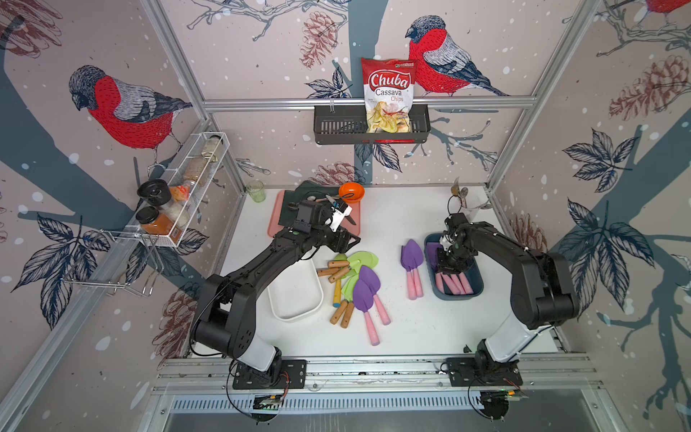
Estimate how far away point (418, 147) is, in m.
1.149
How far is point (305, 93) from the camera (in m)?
0.951
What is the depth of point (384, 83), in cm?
82.9
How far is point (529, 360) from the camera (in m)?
0.780
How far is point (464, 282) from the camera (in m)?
0.903
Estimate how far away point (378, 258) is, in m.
0.996
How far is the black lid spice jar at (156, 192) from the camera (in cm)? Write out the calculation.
Edge pixels: (145, 181), (166, 202)
Actual size ≈ 7.5 cm
Apparent size = sqrt((166 - 145)^2 + (202 - 181)^2) = 30 px
Focal length ≈ 260 px
Distance from the camera = focal length * actual size / apparent size = 260 * 7.5 / 30 = 65.0 cm
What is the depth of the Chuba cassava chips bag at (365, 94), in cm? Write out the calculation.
Edge pixels: (361, 58), (369, 130)
Actual size ≈ 22.5 cm
Apparent size = sqrt((369 - 361)^2 + (130 - 58)^2) = 72 px
Distance from the camera = focal length * actual size / apparent size = 260 * 22.5 / 72 = 81.2 cm
